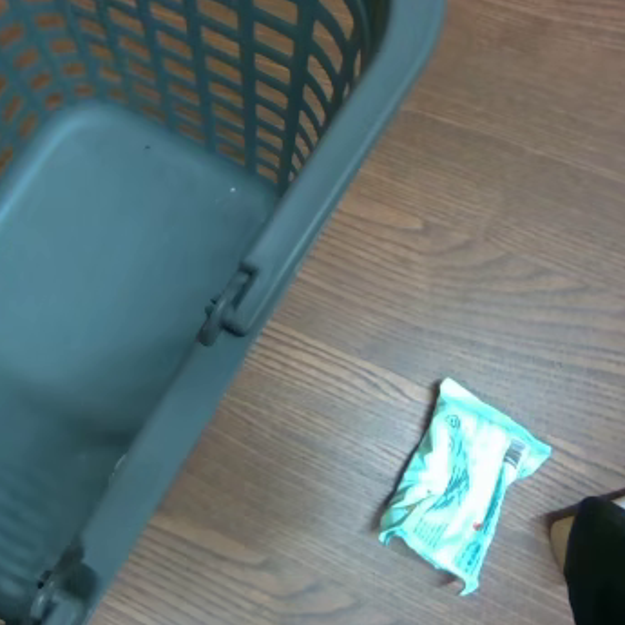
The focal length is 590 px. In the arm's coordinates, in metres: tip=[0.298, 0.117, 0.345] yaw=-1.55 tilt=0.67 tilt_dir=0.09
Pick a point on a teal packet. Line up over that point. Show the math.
Teal packet: at (475, 453)
Where the gripper would land: (270, 468)
Error right in the picture ≈ 0.141 m
Error up in the picture ≈ 0.012 m
Picture right, in the arm's axes = (cos(yaw), sin(yaw)) = (cos(-1.55), sin(-1.55)) = (0.021, -1.000)
Picture up, in the arm's axes = (-sin(yaw), cos(yaw)) = (1.000, 0.021)
Move = error right × picture right + error up × picture up = 0.141 × (0.021, -1.000) + 0.012 × (1.000, 0.021) = (0.015, -0.141) m
Goal = tip + move = (0.298, 0.117) + (0.015, -0.141) = (0.313, -0.024) m
Distance to move = √(0.015² + (-0.141)²) = 0.142 m
Already lined up (within 0.02 m)? 0.142 ≥ 0.02, so no
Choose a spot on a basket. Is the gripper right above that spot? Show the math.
Basket: at (4, 185)
Where the gripper would land: (270, 468)
Error right in the picture ≈ -0.212 m
Error up in the picture ≈ 0.216 m
Picture right, in the arm's axes = (cos(yaw), sin(yaw)) = (cos(-1.55), sin(-1.55)) = (0.021, -1.000)
Picture up, in the arm's axes = (-sin(yaw), cos(yaw)) = (1.000, 0.021)
Move = error right × picture right + error up × picture up = -0.212 × (0.021, -1.000) + 0.216 × (1.000, 0.021) = (0.212, 0.217) m
Goal = tip + move = (0.298, 0.117) + (0.212, 0.217) = (0.510, 0.334) m
Distance to move = √(0.212² + 0.217²) = 0.303 m
Lined up (within 0.02 m)? 0.303 ≥ 0.02, so no
